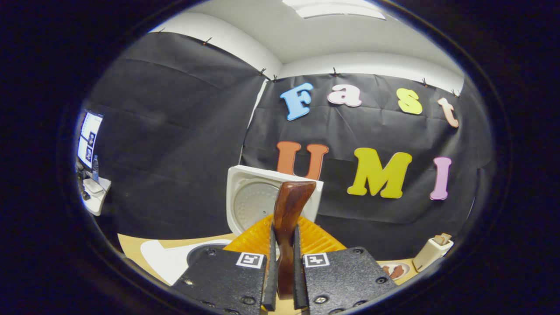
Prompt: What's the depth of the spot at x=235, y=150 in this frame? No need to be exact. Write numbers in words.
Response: ninety-six centimetres

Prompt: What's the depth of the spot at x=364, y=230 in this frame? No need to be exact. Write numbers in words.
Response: fifty-eight centimetres

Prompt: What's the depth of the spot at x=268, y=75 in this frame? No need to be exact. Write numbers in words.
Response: one hundred thirteen centimetres

